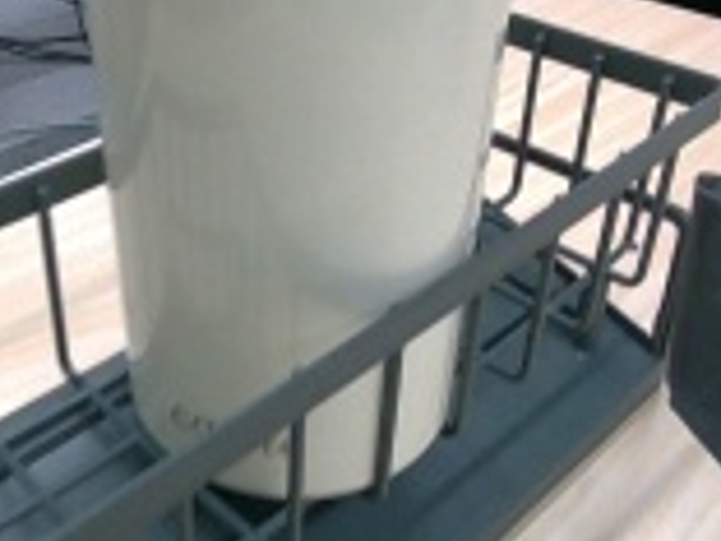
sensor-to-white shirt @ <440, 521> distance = Not visible
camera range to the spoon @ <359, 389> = Not in view
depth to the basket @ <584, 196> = 9.0 inches
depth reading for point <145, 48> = 6.6 inches
